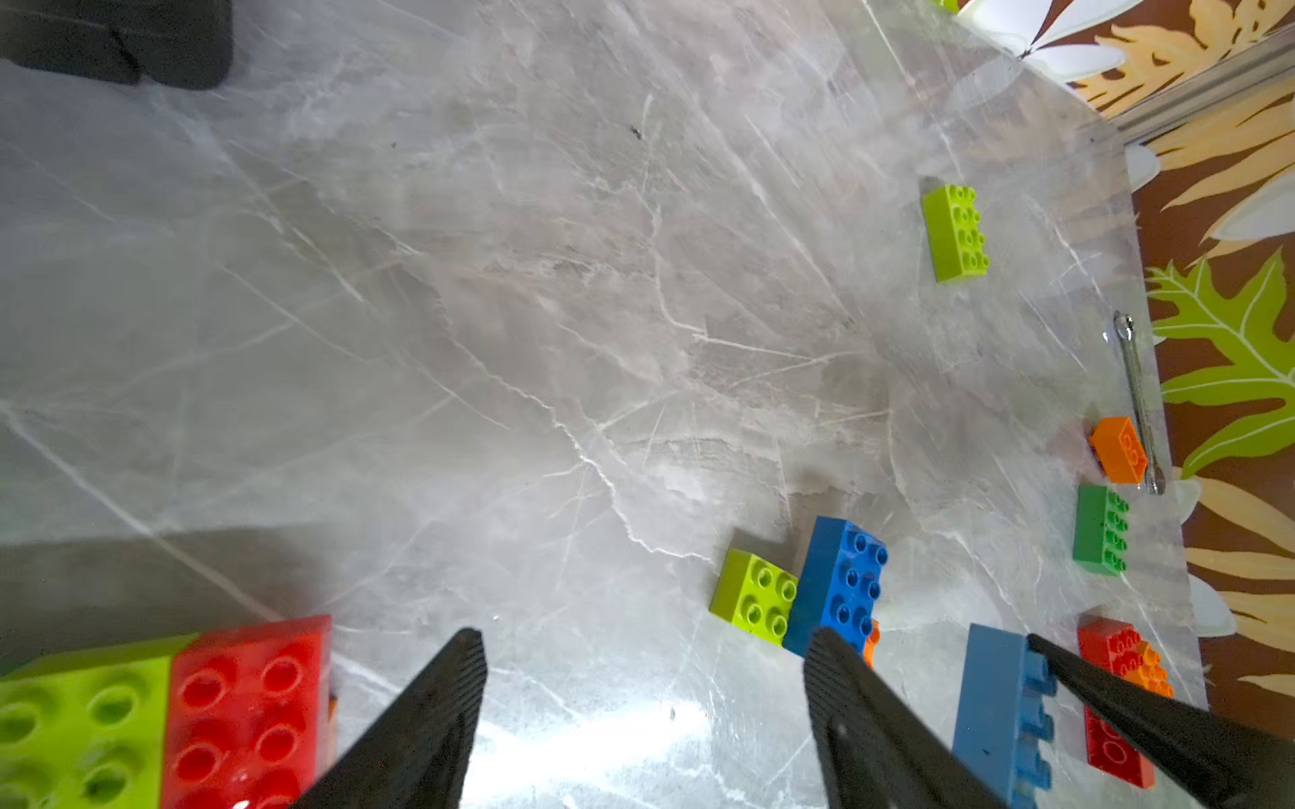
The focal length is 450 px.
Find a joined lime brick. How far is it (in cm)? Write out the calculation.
Location: (753, 599)
Edge pixels: (718, 584), (789, 608)
Size in pixels = sqrt((789 - 718)^2 + (608 - 584)^2) = 75 px
True size: about 3.6 cm
Depth = focal length * true size / size in pixels = 450 * 3.6 / 75 = 21.6 cm
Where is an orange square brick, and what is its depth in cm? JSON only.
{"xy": [1117, 445], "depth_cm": 40.4}
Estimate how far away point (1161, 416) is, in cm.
50.7
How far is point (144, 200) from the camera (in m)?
0.15
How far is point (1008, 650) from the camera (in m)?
0.18
